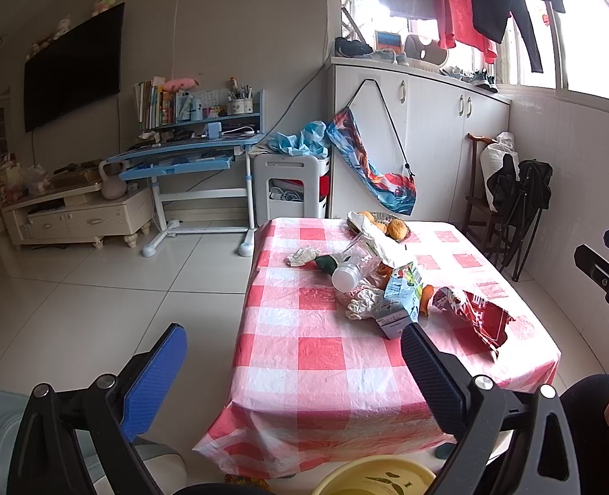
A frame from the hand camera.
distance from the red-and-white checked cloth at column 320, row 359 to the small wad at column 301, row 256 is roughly 22.1 centimetres
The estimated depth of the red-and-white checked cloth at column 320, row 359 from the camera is 30.0 centimetres.
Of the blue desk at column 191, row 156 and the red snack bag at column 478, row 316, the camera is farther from the blue desk.
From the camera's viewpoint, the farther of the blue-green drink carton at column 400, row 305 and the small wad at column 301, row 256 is the small wad.
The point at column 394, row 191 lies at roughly 136.7 centimetres from the camera.
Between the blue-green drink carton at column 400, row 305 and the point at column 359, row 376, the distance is 9.9 centimetres.
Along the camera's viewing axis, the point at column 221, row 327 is 91.1 centimetres out.
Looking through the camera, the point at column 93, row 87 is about 113.8 centimetres away.
